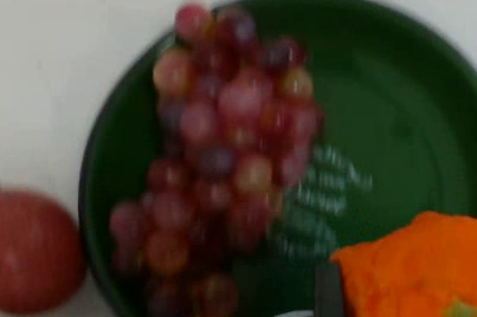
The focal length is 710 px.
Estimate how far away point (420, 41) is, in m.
0.36
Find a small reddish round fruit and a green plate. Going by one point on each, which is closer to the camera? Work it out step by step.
Small reddish round fruit: at (18, 250), depth ≈ 32.0 cm
Green plate: at (417, 140), depth ≈ 36.5 cm
Compare the depths: 32.0 < 36.5
Closer to the camera: small reddish round fruit
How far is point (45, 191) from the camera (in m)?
0.37
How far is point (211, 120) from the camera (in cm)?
33.2
